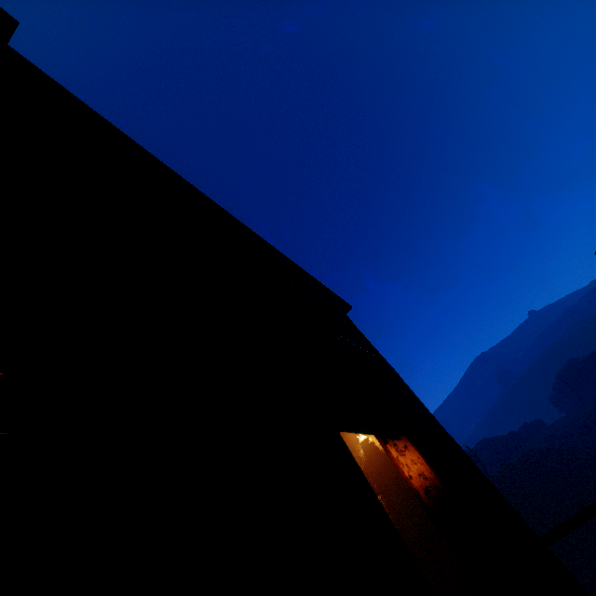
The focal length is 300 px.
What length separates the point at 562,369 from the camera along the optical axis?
4553 cm

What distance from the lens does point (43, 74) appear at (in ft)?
10.8

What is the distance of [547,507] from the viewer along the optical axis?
65.0 ft

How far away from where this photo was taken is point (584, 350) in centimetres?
5803

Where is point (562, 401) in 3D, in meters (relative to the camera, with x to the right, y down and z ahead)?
(41.11, 16.17, 46.41)

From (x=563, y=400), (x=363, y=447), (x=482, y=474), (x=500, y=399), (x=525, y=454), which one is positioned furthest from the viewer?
(x=500, y=399)

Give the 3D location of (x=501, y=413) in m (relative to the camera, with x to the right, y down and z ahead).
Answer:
(48.44, 27.60, 70.94)

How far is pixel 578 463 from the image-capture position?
78.5 ft

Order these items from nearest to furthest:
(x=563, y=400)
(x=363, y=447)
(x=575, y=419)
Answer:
(x=363, y=447) → (x=575, y=419) → (x=563, y=400)

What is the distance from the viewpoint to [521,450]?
120ft

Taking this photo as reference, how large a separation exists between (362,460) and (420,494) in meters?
3.78

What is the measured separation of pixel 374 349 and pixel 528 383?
258 feet

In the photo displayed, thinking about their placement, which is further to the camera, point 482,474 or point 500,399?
point 500,399

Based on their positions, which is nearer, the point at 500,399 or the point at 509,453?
the point at 509,453

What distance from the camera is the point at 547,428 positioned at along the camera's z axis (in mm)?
37594

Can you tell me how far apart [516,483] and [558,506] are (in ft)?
12.1

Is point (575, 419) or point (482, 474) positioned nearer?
point (482, 474)

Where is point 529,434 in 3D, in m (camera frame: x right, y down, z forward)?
(31.72, 18.70, 40.84)

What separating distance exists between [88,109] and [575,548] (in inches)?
1085

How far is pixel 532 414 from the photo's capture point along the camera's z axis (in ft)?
206

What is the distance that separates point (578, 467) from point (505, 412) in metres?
55.3

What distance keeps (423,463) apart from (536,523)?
24.1 metres

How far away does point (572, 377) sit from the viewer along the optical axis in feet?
142
